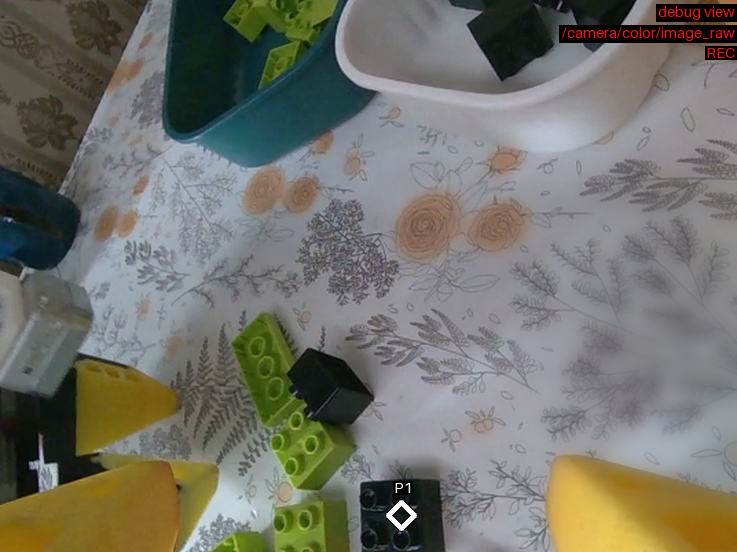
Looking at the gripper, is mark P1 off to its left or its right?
right
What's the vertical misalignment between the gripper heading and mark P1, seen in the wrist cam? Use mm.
116 down
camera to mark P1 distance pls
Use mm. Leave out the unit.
229
